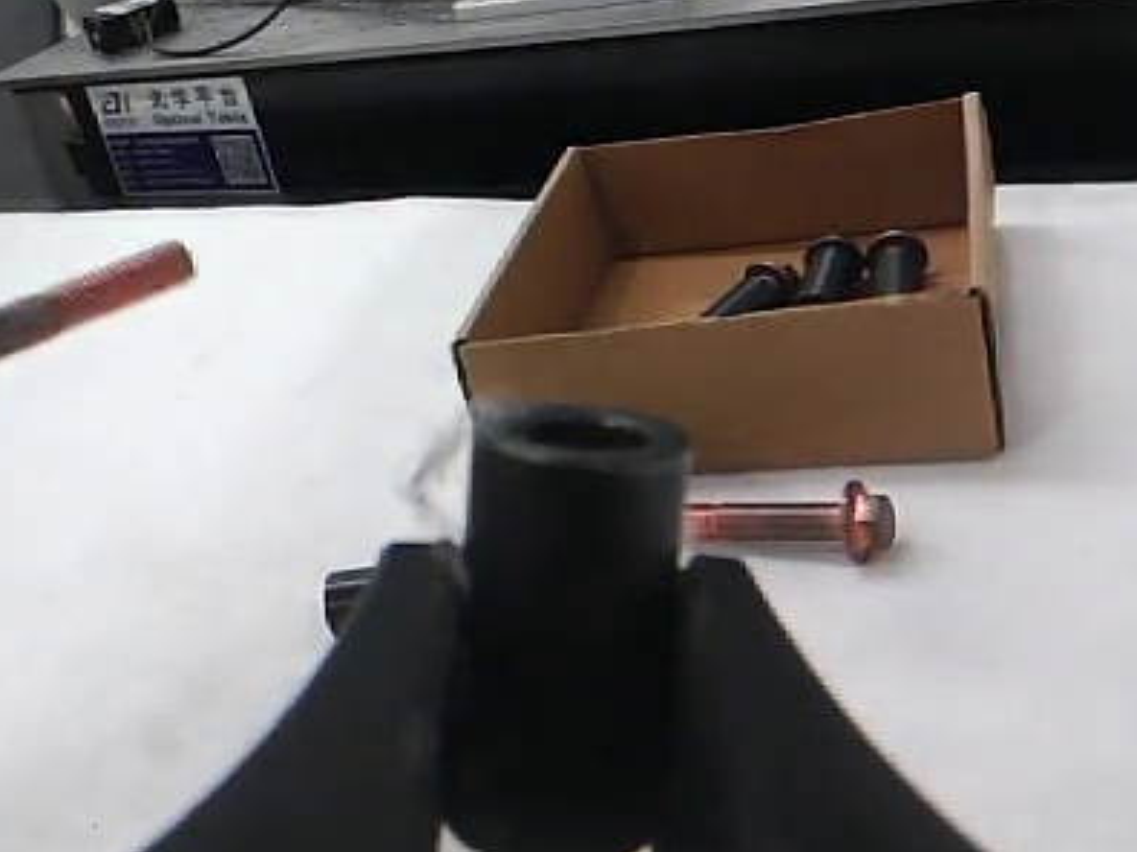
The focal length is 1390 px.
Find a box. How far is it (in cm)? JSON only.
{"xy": [752, 401], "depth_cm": 37.7}
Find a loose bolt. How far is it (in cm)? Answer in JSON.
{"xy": [787, 516], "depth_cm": 35.3}
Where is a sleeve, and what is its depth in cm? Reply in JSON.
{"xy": [571, 482], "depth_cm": 10.7}
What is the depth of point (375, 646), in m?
0.099
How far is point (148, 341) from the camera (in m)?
0.567
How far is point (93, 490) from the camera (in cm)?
46.7
